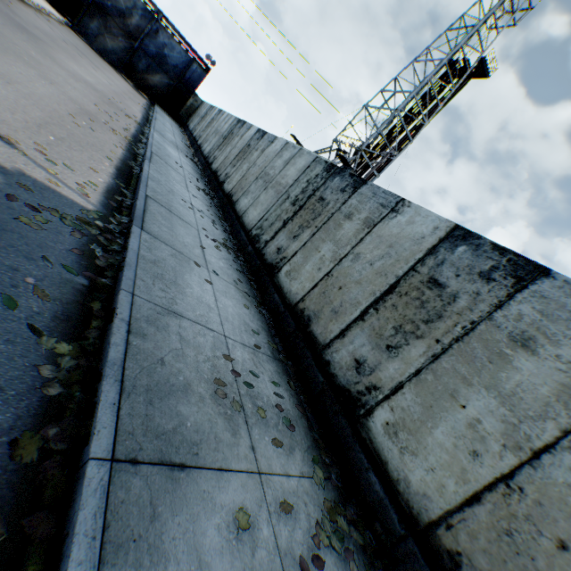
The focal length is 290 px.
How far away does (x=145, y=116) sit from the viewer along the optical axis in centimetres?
1691

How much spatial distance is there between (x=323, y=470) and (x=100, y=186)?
19.0ft

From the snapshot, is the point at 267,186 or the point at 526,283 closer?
the point at 526,283

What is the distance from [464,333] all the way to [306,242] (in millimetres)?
3735

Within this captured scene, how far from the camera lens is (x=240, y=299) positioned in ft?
18.2

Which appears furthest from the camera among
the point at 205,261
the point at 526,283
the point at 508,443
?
the point at 205,261

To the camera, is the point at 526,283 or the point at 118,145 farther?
the point at 118,145

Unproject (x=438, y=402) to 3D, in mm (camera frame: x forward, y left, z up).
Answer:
(3299, -1768, -1356)

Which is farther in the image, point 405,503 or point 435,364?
point 435,364

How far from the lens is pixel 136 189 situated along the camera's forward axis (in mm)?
6336

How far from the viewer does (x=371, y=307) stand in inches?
177

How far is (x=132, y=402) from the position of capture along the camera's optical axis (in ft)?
7.29

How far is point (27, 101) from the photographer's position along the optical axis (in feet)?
18.4

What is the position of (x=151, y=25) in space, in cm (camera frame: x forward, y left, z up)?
(2527, 1188, 2302)

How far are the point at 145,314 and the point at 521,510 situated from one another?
402 cm

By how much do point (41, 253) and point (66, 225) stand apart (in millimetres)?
828

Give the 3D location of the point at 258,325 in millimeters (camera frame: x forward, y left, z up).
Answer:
(5254, 501, -731)

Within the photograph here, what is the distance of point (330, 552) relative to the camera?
2.56 metres

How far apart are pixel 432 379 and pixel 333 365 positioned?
1.44 metres

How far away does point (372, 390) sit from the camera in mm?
3867

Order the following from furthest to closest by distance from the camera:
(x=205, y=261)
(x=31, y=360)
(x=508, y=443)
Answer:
(x=205, y=261)
(x=508, y=443)
(x=31, y=360)

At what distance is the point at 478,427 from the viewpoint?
296 centimetres

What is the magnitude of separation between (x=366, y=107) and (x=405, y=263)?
33.7 m
